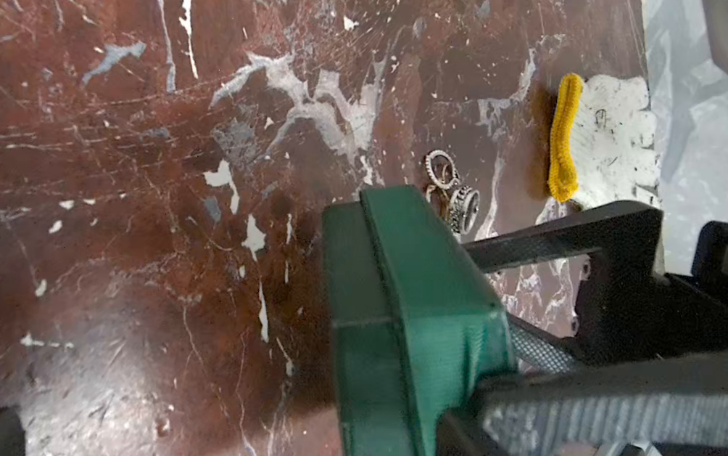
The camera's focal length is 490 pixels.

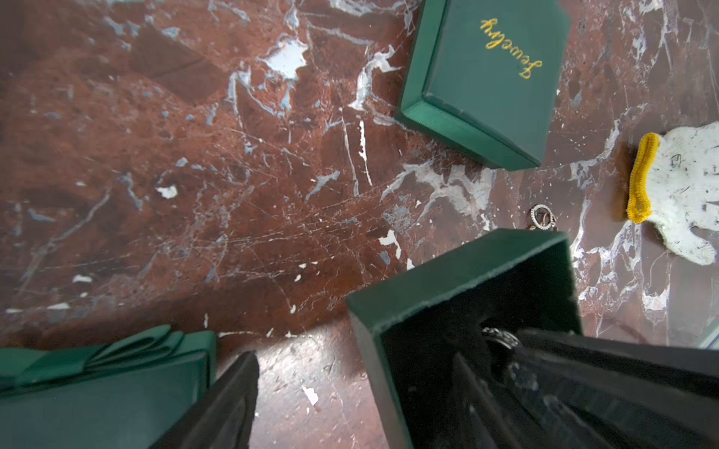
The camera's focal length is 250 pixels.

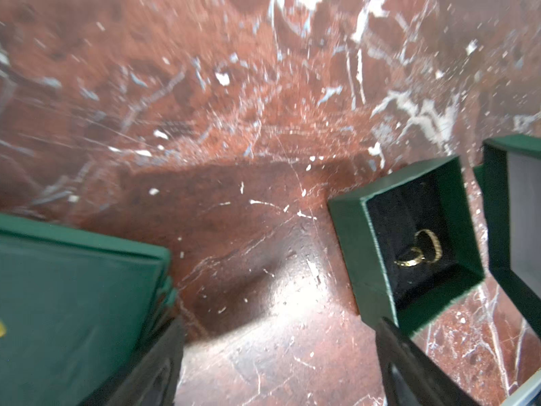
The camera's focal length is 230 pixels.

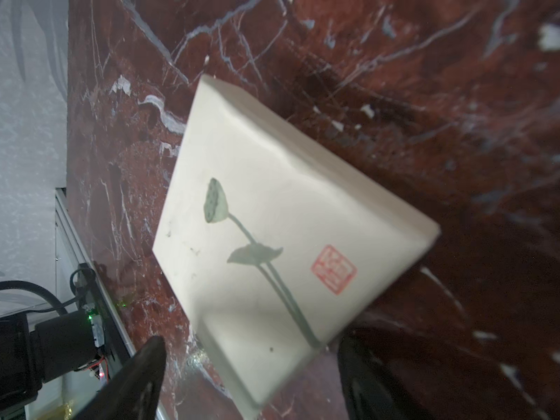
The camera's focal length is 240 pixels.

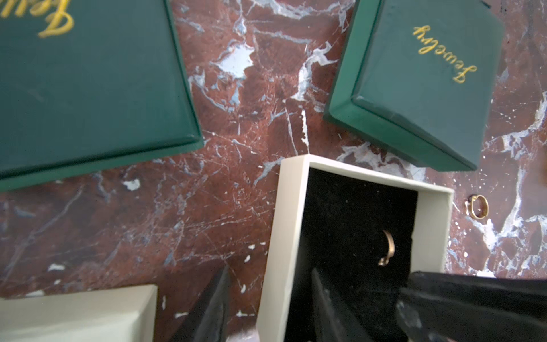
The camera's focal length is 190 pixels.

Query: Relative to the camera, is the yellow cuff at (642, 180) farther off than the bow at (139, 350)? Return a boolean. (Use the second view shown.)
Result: True
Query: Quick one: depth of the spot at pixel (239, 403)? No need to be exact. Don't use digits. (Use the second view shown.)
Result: Eight centimetres.
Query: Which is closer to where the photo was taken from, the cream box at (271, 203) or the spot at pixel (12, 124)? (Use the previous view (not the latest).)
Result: The cream box at (271, 203).
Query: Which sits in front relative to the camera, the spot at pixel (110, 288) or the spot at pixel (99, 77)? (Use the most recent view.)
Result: The spot at pixel (99, 77).
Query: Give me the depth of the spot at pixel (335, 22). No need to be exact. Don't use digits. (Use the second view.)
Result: Thirteen centimetres.
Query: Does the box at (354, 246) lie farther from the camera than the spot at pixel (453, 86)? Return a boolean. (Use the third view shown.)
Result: False
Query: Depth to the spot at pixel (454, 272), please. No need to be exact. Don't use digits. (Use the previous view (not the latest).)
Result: Eight centimetres.
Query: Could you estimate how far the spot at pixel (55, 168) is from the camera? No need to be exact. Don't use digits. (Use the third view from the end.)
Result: Ten centimetres.
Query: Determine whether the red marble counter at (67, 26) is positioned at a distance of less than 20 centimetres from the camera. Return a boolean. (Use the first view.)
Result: True
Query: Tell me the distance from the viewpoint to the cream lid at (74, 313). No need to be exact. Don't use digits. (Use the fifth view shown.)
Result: Seven centimetres.
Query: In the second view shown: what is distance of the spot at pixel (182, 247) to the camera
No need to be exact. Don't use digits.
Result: Eleven centimetres.
